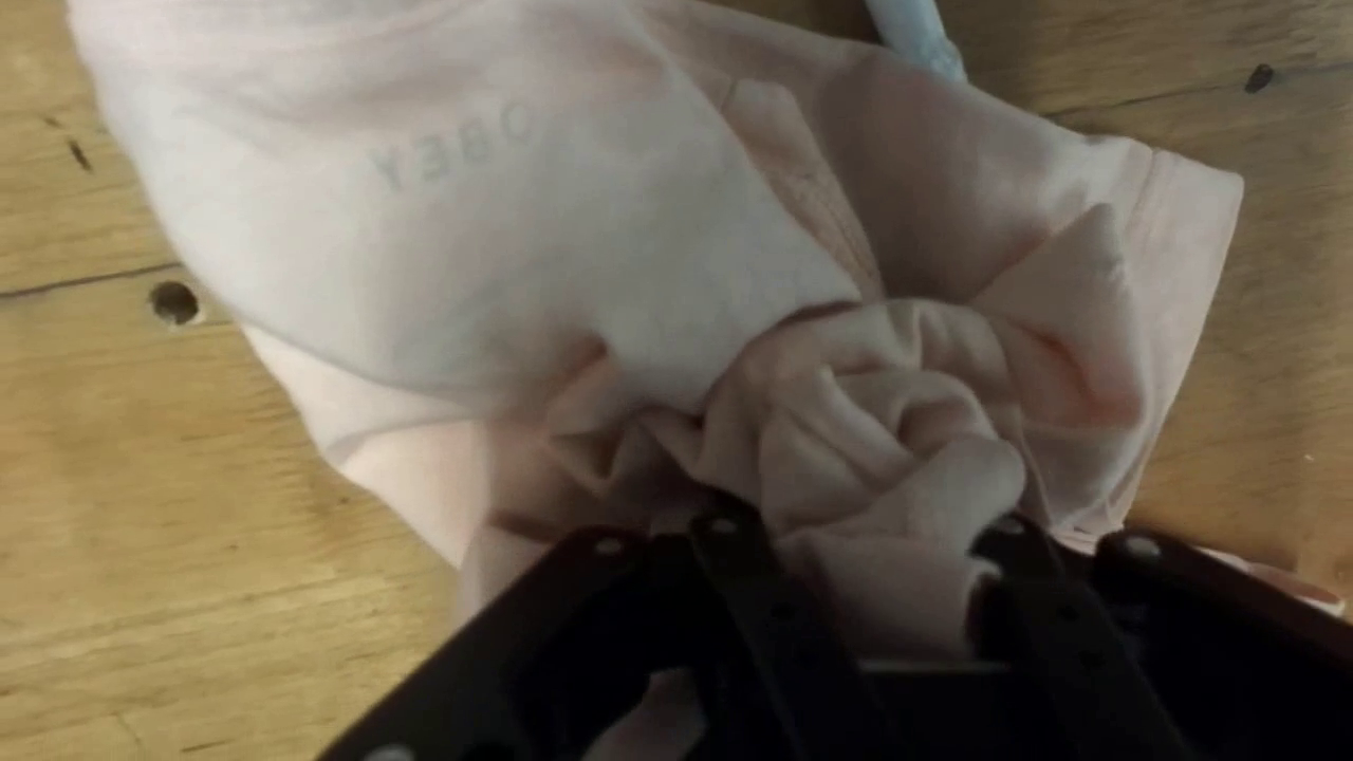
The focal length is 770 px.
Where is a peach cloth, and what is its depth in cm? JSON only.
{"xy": [627, 249], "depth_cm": 13.3}
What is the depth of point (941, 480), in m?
0.119
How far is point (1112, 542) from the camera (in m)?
0.119
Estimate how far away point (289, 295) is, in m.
0.134
